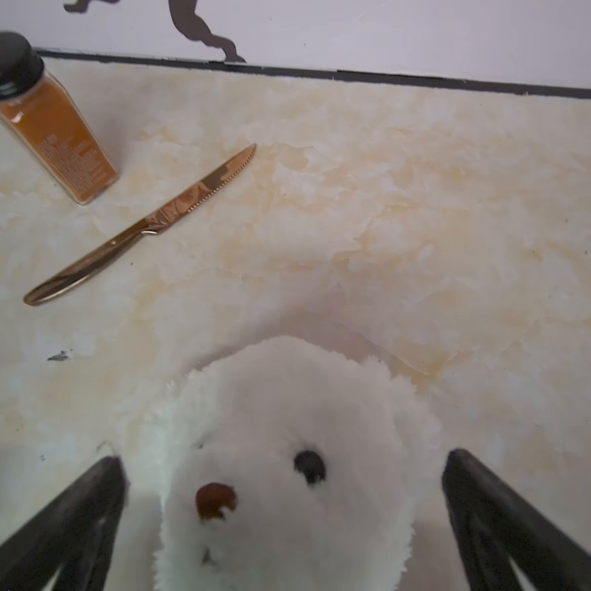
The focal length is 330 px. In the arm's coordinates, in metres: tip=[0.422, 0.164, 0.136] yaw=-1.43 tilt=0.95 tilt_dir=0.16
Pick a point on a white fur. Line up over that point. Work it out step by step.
White fur: at (284, 399)
Spot straight below the gripper: (281, 468)
Gap right in the image ≈ 0.001 m
Gap up in the image ≈ 0.024 m
Image right, in the arm's axes = (cos(yaw), sin(yaw)) = (cos(-1.43), sin(-1.43)) = (0.140, -0.990)
Image up, in the arm's axes = (-sin(yaw), cos(yaw)) = (0.990, 0.140)
Move = gap right * image right + gap up * image up = 0.001 * (0.140, -0.990) + 0.024 * (0.990, 0.140) = (0.024, 0.002) m
Target = tip + move = (0.422, 0.164) + (0.024, 0.002) = (0.446, 0.166) m
Distance to move = sqrt(0.024^2 + 0.002^2) = 0.024 m
Lined up to begin with (within 0.02 m)? 0.024 >= 0.02, so no
